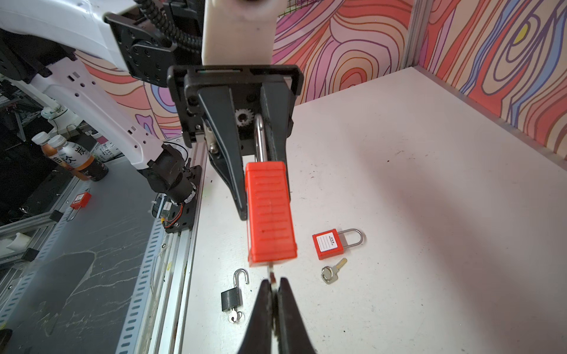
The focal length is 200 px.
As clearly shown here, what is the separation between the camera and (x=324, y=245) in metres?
0.352

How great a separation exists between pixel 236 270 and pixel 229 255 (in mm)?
34

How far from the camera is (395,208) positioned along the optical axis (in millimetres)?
379

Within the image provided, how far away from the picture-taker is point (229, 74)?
138mm

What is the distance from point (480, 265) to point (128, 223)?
746mm

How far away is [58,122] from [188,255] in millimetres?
1128

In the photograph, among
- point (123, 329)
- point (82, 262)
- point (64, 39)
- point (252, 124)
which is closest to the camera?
point (252, 124)

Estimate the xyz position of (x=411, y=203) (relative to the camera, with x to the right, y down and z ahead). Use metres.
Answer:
(0.266, 0.048, 0.377)

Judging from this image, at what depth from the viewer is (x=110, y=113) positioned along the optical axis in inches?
14.13

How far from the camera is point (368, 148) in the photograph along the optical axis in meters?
0.485

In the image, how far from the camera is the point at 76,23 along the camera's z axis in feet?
0.751

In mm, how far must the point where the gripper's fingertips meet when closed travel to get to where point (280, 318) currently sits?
24

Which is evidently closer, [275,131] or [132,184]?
[275,131]

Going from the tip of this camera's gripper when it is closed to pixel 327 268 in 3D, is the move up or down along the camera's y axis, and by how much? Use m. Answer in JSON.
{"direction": "down", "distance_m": 0.100}

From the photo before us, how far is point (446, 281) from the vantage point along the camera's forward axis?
11.57 inches

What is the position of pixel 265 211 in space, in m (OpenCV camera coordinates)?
(-0.003, 0.015, 0.091)

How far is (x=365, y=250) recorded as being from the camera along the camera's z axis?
34.8 cm

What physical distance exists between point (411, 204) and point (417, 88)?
0.379 meters

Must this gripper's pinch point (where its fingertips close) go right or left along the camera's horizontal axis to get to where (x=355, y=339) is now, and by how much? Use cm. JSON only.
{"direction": "right", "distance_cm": 12.0}

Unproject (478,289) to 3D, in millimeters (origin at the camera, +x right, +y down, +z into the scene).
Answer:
(290, 149, 279)

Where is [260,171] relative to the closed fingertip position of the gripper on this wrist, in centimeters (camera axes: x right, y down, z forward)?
(-0.5, -5.3, 0.5)

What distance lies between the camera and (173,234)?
48.2cm

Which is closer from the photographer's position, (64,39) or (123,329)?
(64,39)

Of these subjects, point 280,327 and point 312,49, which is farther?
point 312,49

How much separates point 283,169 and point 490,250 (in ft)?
1.309

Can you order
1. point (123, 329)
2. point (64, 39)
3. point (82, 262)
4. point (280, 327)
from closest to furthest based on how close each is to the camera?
point (280, 327)
point (64, 39)
point (123, 329)
point (82, 262)

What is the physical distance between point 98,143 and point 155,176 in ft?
2.489
